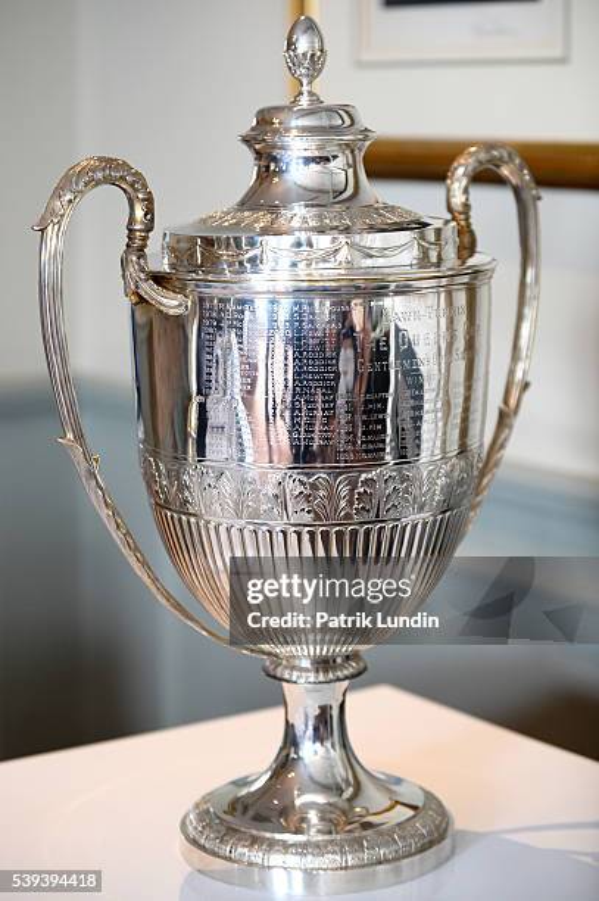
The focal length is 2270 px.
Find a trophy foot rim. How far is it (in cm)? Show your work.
Position in the image: (317, 853)
Opposite edges: (181, 850), (452, 844)
Size in the image = sqrt((452 - 181)^2 + (850 - 844)^2) = 271 px
Actual size ≈ 16.4 cm
Distance = focal length * actual size / size in the image = 2270 * 16.4 / 271 = 137.4 cm
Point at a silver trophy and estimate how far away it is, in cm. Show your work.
Position in the image: (308, 440)
Opposite edges: (302, 16), (314, 888)
Size in the image = sqrt((314 - 302)^2 + (888 - 16)^2) = 872 px
Actual size ≈ 51.2 cm
Distance = focal length * actual size / size in the image = 2270 * 51.2 / 872 = 133.3 cm
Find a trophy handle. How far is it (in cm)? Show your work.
Position in the image: (56, 337)
Opposite edges: (83, 161), (167, 607)
Size in the image = sqrt((167 - 83)^2 + (607 - 161)^2) = 454 px
Actual size ≈ 26.8 cm
Distance = focal length * actual size / size in the image = 2270 * 26.8 / 454 = 134.0 cm
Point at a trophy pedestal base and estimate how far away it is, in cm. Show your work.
Position in the image: (317, 814)
Opposite edges: (184, 817), (446, 811)
Size in the image = sqrt((446 - 184)^2 + (817 - 811)^2) = 262 px
Actual size ≈ 16.1 cm
Distance = focal length * actual size / size in the image = 2270 * 16.1 / 262 = 139.5 cm
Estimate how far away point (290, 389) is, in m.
1.289
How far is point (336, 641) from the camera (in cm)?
137.4
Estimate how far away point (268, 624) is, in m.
1.359
